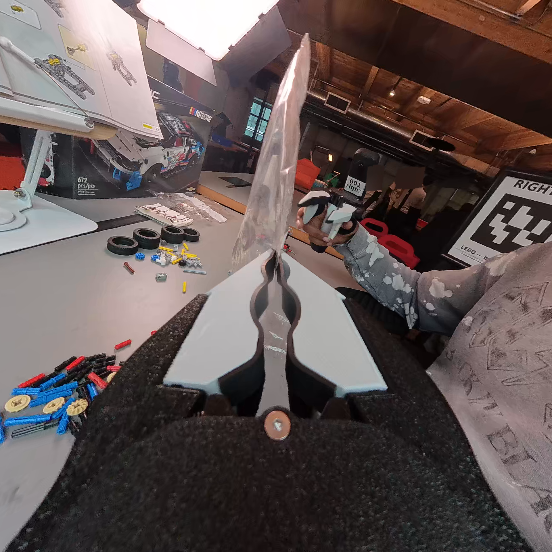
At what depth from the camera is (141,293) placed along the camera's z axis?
318 millimetres

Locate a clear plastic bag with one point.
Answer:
(279,155)

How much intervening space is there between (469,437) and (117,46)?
0.748 m

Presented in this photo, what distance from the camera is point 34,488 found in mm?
145

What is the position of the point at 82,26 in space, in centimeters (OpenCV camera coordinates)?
(-26.7, -34.3, 31.9)

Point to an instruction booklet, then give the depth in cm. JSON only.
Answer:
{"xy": [98, 59], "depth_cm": 34.4}

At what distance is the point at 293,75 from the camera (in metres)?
0.119

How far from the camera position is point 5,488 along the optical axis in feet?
0.461

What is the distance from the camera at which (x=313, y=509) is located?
0.133 feet

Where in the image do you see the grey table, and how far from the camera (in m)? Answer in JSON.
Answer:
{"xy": [74, 298], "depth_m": 0.271}

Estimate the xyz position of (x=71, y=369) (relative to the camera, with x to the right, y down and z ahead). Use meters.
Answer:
(-0.180, 0.082, 0.204)

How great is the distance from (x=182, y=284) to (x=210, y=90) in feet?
1.954

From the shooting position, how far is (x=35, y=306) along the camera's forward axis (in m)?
0.245

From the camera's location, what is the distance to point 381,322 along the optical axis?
0.498 m

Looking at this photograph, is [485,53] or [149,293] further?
[485,53]

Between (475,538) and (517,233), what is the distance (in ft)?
2.985

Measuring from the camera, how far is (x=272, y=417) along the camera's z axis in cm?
5.3

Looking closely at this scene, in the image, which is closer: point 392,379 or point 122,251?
point 392,379

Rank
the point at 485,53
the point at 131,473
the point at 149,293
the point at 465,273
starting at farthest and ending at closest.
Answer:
the point at 485,53
the point at 465,273
the point at 149,293
the point at 131,473

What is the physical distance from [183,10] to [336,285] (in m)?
0.720
